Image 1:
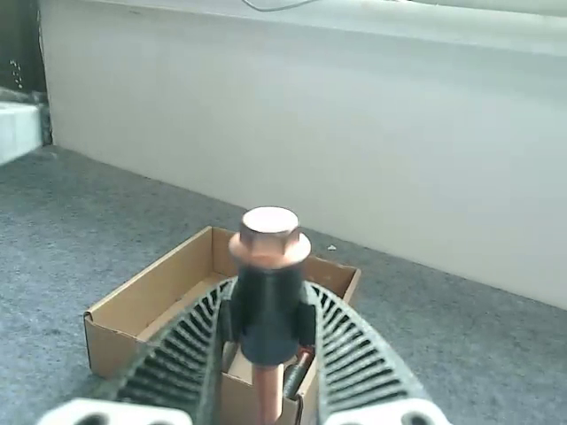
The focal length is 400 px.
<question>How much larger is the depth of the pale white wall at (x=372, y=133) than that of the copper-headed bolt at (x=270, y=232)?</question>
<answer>33.7 centimetres</answer>
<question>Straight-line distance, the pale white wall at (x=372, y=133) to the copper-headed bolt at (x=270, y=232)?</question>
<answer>36.2 centimetres</answer>
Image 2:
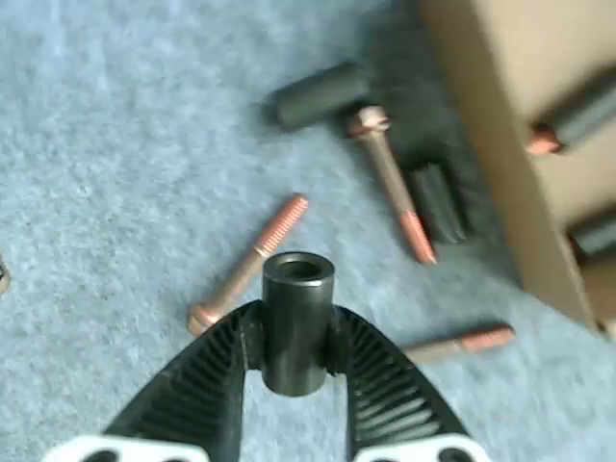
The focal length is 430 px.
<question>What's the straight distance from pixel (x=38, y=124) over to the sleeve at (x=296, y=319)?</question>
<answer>14.3 centimetres</answer>
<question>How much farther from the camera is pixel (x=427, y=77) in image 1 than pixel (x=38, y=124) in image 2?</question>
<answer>22.2 centimetres</answer>
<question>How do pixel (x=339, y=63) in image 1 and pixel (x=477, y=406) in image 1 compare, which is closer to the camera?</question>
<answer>pixel (x=477, y=406) in image 1</answer>
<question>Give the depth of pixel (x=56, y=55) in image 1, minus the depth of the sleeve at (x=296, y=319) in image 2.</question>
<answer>52.6 centimetres</answer>
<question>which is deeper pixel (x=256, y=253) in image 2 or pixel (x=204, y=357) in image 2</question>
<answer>pixel (x=256, y=253) in image 2</answer>
